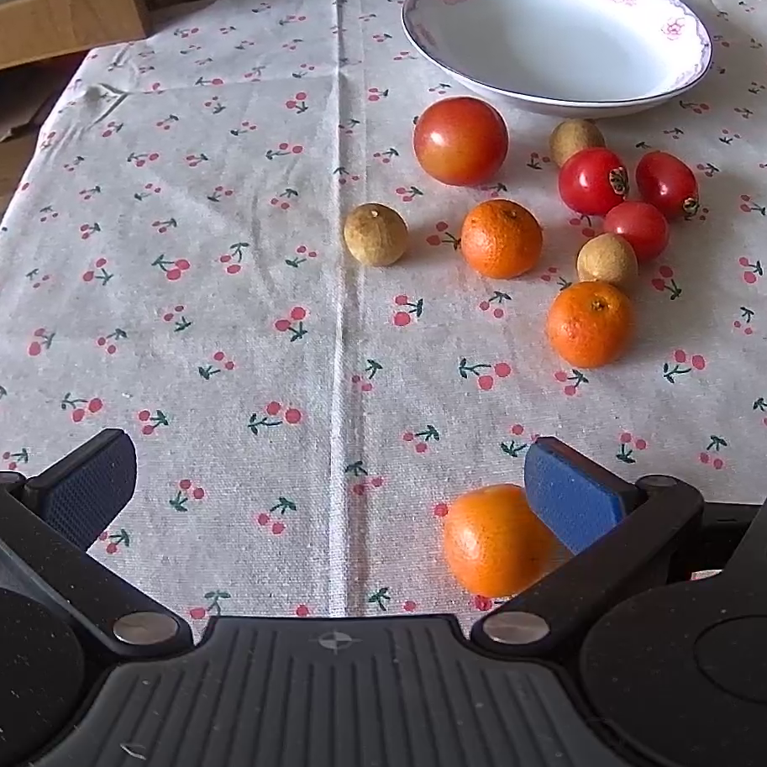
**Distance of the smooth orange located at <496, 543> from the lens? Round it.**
Around 17 cm

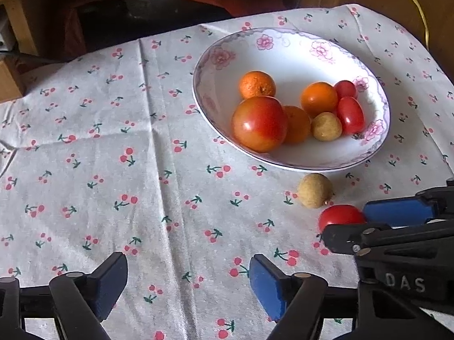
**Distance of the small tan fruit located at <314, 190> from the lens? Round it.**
Around 22 cm

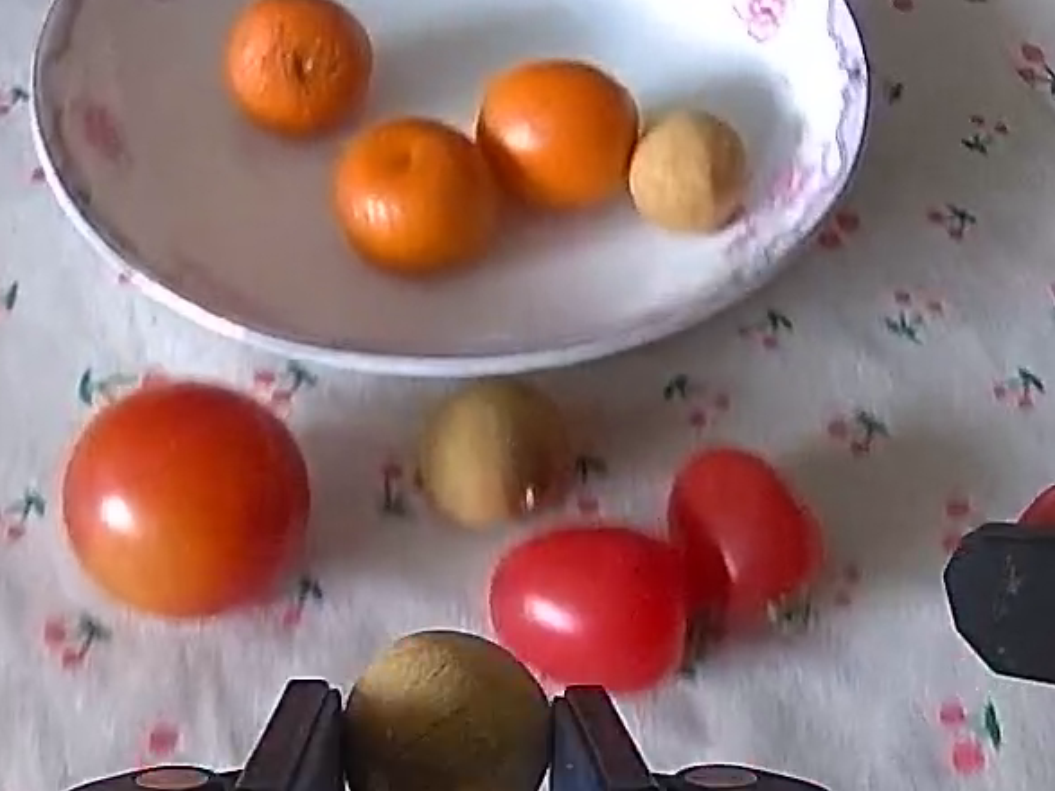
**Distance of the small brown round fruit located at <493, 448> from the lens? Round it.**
Around 24 cm

